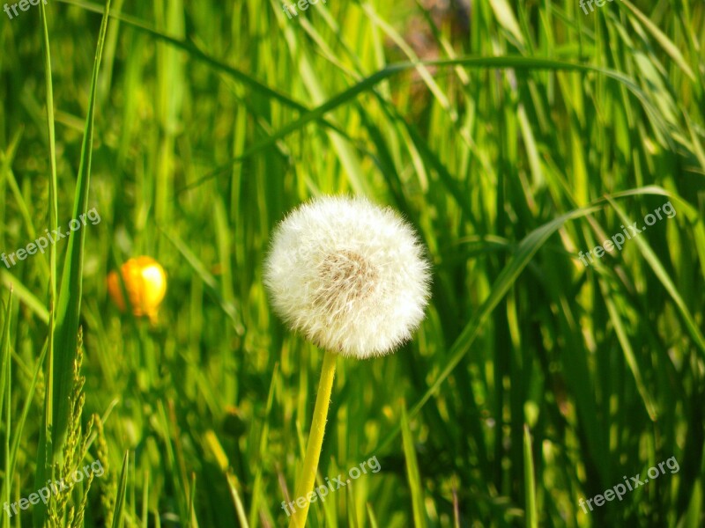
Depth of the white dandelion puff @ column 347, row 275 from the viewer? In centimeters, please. 29 cm
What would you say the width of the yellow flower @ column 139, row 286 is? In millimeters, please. 20 mm
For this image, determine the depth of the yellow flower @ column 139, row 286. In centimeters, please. 39 cm
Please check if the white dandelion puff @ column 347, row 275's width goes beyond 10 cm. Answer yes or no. no
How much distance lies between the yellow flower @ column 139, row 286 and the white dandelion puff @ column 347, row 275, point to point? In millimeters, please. 130 mm
